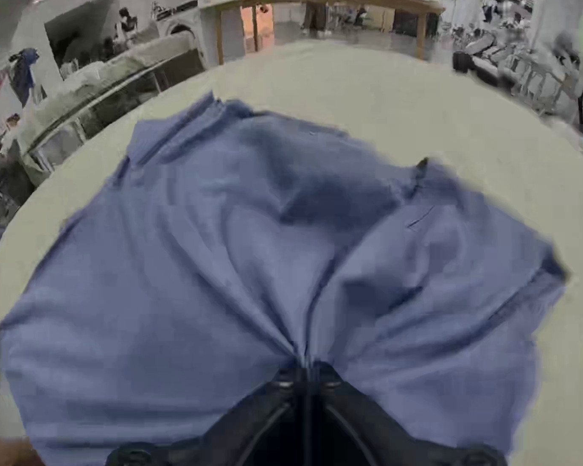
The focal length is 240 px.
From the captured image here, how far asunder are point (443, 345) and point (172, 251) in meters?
0.240

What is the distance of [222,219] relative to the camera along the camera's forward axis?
0.209 m

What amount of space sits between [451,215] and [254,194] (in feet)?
0.599

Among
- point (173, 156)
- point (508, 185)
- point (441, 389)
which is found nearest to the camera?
point (441, 389)

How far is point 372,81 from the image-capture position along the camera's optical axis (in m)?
0.370

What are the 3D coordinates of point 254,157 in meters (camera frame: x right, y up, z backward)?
(-0.039, 0.079, -0.244)

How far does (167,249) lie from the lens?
20.4 centimetres

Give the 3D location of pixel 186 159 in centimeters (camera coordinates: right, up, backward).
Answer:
(-12.8, 9.1, -27.1)

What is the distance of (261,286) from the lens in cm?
17.0

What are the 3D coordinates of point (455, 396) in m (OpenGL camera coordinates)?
(0.124, -0.120, -0.124)

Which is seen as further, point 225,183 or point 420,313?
point 225,183

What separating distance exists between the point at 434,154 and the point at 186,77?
1.792m

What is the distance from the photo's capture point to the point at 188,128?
0.298 m

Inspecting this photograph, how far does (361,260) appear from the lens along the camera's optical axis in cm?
16.6

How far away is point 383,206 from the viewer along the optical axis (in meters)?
0.197

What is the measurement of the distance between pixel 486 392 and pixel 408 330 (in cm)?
9.1

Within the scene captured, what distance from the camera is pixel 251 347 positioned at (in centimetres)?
15.5

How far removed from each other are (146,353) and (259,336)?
9.7cm

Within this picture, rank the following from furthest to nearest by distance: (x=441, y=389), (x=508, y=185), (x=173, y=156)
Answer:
1. (x=173, y=156)
2. (x=508, y=185)
3. (x=441, y=389)

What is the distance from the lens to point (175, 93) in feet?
1.342

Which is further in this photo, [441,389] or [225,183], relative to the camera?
[225,183]

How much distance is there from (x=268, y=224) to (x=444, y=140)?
0.231 metres

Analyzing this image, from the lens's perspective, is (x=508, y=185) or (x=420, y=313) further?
(x=508, y=185)
